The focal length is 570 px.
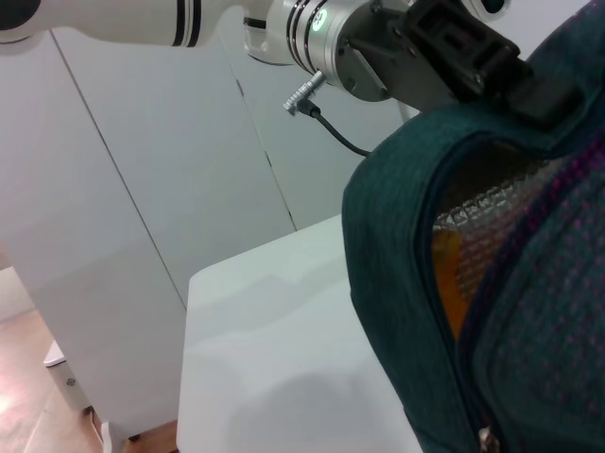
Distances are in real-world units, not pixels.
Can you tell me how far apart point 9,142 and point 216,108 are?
1.702 ft

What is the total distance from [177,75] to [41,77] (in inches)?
12.80

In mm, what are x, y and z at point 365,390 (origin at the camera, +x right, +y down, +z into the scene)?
(43, 122, 434)

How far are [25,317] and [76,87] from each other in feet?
6.31

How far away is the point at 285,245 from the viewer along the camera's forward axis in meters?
0.75

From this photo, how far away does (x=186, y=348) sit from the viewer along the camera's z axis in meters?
0.59

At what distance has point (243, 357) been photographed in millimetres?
535

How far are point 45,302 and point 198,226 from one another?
1.554 feet

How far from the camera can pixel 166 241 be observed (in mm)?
1559

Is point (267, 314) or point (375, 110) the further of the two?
point (375, 110)

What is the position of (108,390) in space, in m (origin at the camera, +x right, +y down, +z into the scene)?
(-0.587, 0.473, 1.690)

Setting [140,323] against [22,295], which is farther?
[22,295]

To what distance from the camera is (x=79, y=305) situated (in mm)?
1599

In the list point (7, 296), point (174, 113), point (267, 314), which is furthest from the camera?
point (7, 296)

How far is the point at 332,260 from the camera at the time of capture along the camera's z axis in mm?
660

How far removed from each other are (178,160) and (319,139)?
37.4 cm

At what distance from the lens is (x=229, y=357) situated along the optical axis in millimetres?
543

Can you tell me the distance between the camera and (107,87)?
1.43 m

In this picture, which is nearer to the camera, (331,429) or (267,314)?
(331,429)

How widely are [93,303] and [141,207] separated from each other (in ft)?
1.04

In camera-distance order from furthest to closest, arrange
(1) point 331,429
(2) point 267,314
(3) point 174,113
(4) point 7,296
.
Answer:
(4) point 7,296
(3) point 174,113
(2) point 267,314
(1) point 331,429

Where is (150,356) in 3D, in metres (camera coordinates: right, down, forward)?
(-0.458, 0.369, 1.667)

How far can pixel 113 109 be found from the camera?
144.5cm
